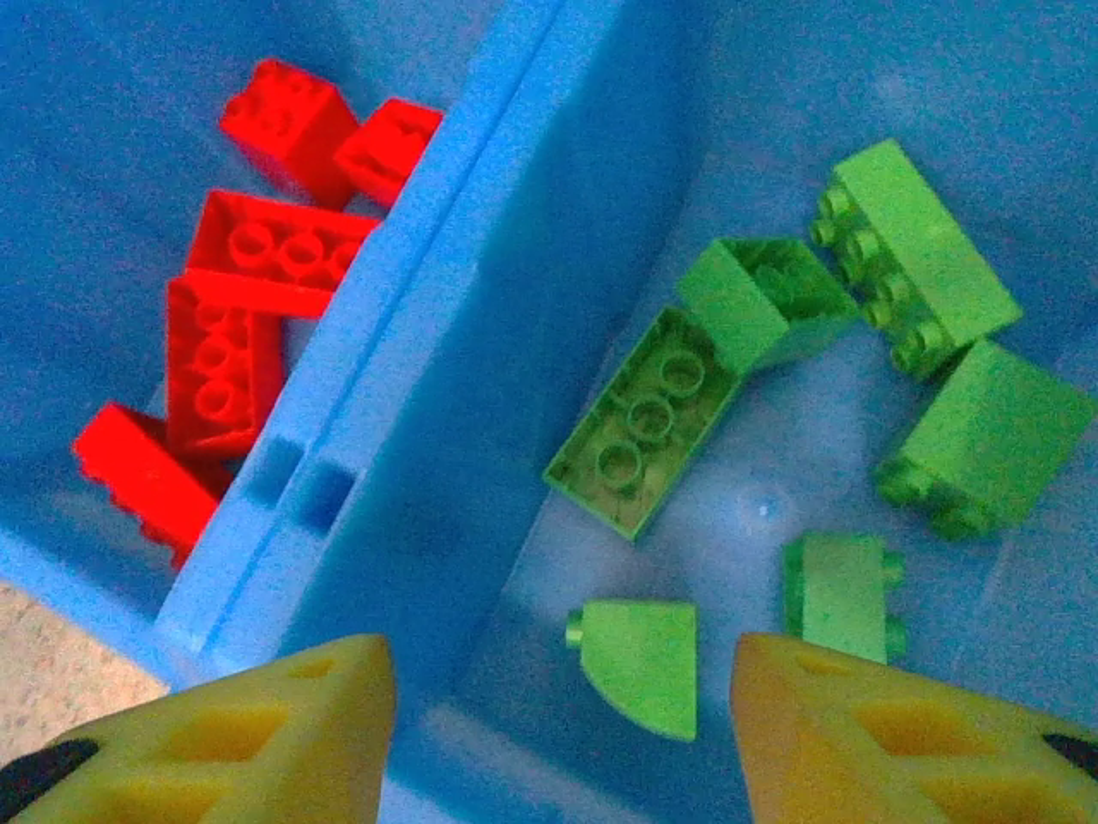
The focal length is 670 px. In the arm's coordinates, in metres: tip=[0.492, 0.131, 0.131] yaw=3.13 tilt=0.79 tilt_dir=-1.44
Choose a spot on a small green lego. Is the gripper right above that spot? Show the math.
Small green lego: pixel (639, 644)
Spot straight below the gripper: (606, 656)
Error right in the image ≈ 0.008 m
Error up in the image ≈ 0.003 m
Image right, in the arm's axes = (cos(yaw), sin(yaw)) = (cos(3.13), sin(3.13)) = (-1.000, 0.012)
Image up, in the arm's axes = (-sin(yaw), cos(yaw)) = (-0.012, -1.000)
Move = error right × image right + error up × image up = 0.008 × (-1.000, 0.012) + 0.003 × (-0.012, -1.000) = (-0.008, -0.003) m
Target = tip + move = (0.492, 0.131) + (-0.008, -0.003) = (0.484, 0.128) m
Distance to move = √((-0.008)² + (-0.003)²) = 0.009 m
Lined up (within 0.02 m)? 0.009 < 0.02, so yes
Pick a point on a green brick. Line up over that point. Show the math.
Green brick: pixel (630, 447)
Spot straight below the gripper: (606, 656)
Error right in the image ≈ 0.008 m
Error up in the image ≈ 0.055 m
Image right, in the arm's axes = (cos(yaw), sin(yaw)) = (cos(3.13), sin(3.13)) = (-1.000, 0.012)
Image up, in the arm's axes = (-sin(yaw), cos(yaw)) = (-0.012, -1.000)
Move = error right × image right + error up × image up = 0.008 × (-1.000, 0.012) + 0.055 × (-0.012, -1.000) = (-0.009, -0.055) m
Target = tip + move = (0.492, 0.131) + (-0.009, -0.055) = (0.483, 0.076) m
Distance to move = √((-0.009)² + (-0.055)²) = 0.056 m
Lined up already (within 0.02 m)? 0.056 ≥ 0.02, so no
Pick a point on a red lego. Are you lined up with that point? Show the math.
Red lego: pixel (287, 121)
Spot straight below the gripper: (606, 656)
Error right in the image ≈ -0.100 m
Error up in the image ≈ 0.169 m
Image right, in the arm's axes = (cos(yaw), sin(yaw)) = (cos(3.13), sin(3.13)) = (-1.000, 0.012)
Image up, in the arm's axes = (-sin(yaw), cos(yaw)) = (-0.012, -1.000)
Move = error right × image right + error up × image up = -0.100 × (-1.000, 0.012) + 0.169 × (-0.012, -1.000) = (0.098, -0.170) m
Target = tip + move = (0.492, 0.131) + (0.098, -0.170) = (0.590, -0.039) m
Distance to move = √(0.098² + (-0.170)²) = 0.196 m
Lined up (within 0.02 m)? 0.196 ≥ 0.02, so no
